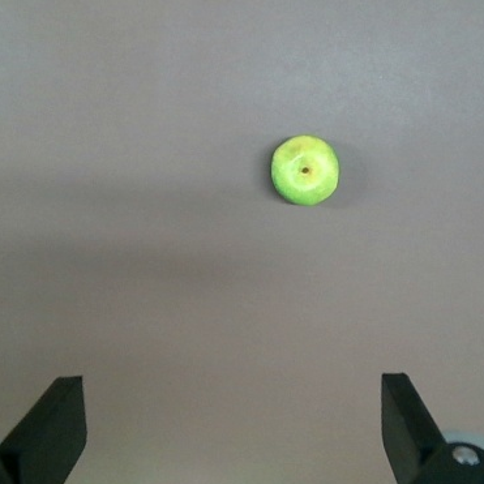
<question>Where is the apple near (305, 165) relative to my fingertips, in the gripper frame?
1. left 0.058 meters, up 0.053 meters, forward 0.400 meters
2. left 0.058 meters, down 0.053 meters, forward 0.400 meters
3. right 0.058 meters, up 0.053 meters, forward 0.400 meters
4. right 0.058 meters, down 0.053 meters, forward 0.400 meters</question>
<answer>3</answer>
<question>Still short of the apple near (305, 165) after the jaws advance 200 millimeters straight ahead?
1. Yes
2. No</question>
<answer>1</answer>
